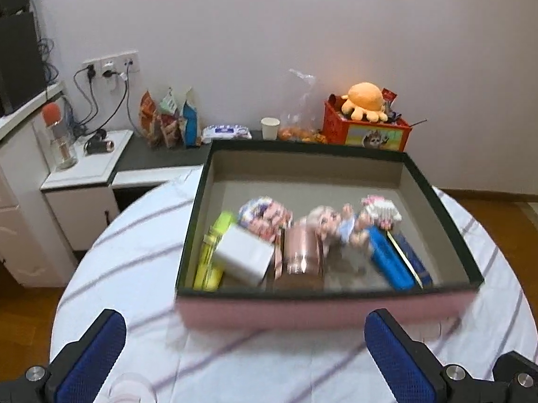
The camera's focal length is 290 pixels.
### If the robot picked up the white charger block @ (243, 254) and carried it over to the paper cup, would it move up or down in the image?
up

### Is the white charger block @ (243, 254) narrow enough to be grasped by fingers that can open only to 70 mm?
yes

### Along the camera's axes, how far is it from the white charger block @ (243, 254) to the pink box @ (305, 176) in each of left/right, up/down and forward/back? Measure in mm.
right by 88 mm; up by 97 mm; forward by 136 mm

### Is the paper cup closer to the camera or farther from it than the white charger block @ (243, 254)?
farther

